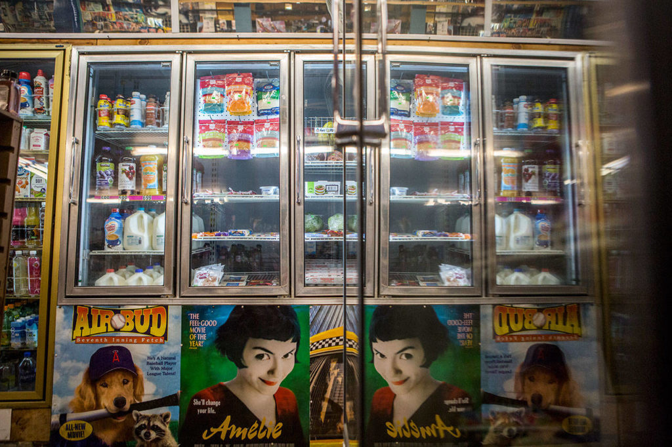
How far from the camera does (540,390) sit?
1.27 feet

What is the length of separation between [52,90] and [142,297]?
58.2 inches

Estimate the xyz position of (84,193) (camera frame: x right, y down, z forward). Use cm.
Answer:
(-150, -18, 192)

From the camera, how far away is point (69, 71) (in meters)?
1.94

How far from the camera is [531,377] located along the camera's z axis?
388 mm

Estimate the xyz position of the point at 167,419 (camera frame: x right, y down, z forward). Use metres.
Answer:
(-0.94, 1.09, 1.79)

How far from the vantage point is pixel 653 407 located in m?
0.24

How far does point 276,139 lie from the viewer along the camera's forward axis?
80.9 inches

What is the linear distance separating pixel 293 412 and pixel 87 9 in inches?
108

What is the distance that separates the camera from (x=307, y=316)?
72.1 inches

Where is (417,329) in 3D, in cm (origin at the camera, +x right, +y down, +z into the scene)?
(13, 17, 53)

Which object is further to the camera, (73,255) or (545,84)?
(73,255)

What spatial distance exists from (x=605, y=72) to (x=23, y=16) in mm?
3042

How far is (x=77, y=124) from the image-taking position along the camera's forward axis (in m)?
1.89

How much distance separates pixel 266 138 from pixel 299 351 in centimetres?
131

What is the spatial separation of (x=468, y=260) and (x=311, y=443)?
5.88 ft

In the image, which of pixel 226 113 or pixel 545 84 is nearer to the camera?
pixel 545 84

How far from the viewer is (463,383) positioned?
52cm

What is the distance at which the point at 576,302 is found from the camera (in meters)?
0.32

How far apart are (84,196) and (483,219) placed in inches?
87.8
